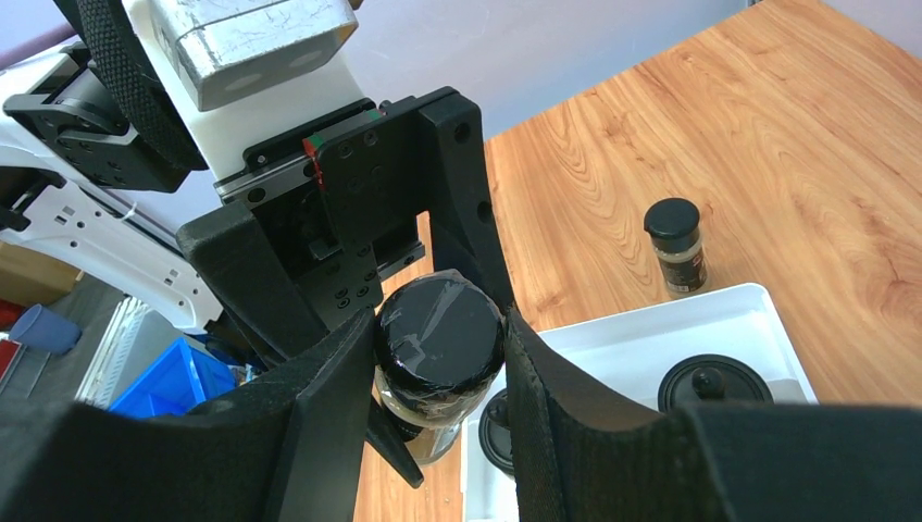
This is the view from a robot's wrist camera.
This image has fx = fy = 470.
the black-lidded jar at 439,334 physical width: 3.8 cm
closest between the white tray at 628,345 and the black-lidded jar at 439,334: The black-lidded jar
